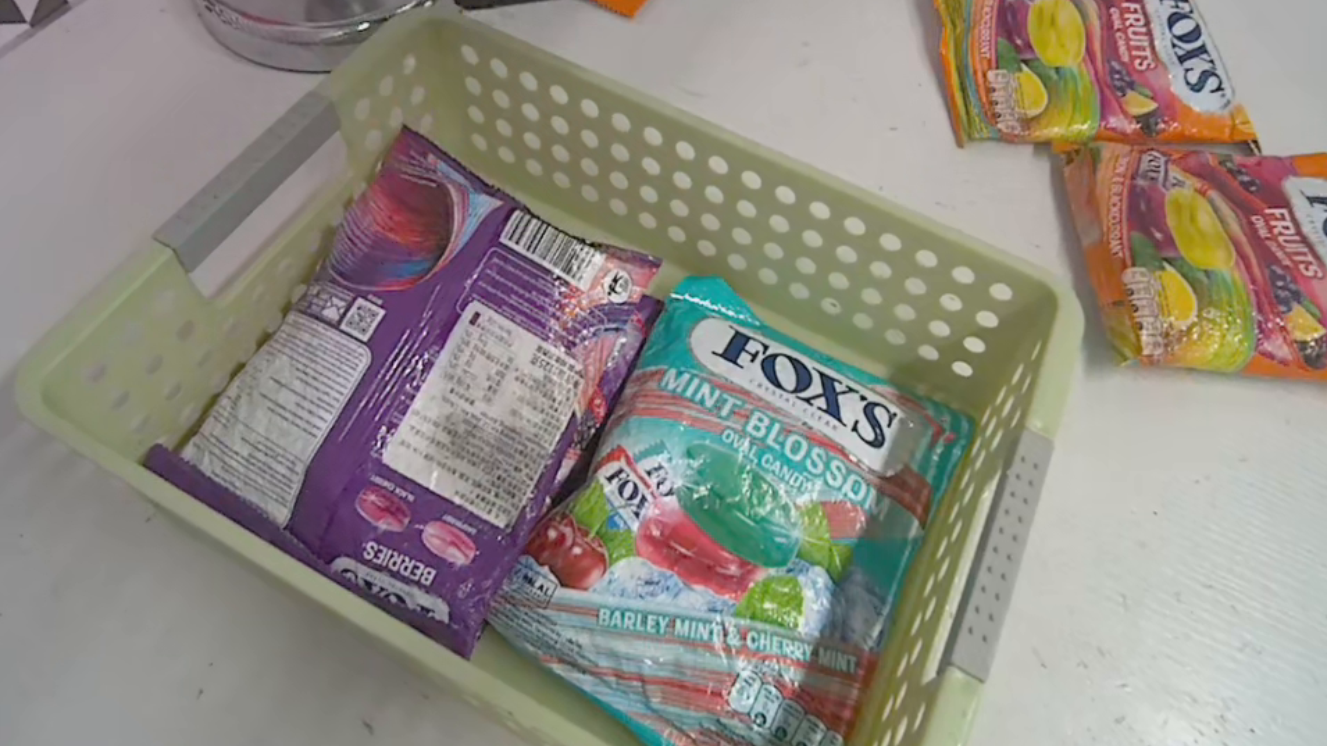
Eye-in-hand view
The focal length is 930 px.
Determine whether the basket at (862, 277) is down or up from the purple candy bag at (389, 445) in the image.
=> up
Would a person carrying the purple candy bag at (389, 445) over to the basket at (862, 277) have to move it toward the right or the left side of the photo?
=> right
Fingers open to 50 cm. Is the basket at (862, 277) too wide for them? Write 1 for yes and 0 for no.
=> 0
